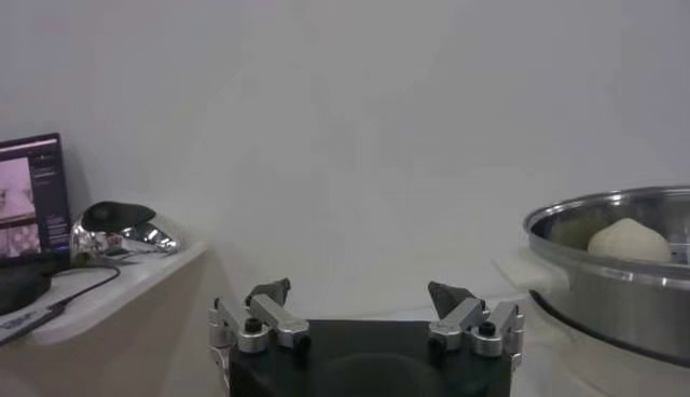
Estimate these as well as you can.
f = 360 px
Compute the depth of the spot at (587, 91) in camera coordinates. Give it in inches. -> about 25.7 inches
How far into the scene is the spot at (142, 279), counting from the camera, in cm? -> about 50.1 centimetres
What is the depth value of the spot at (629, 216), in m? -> about 0.442 metres
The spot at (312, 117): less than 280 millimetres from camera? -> no
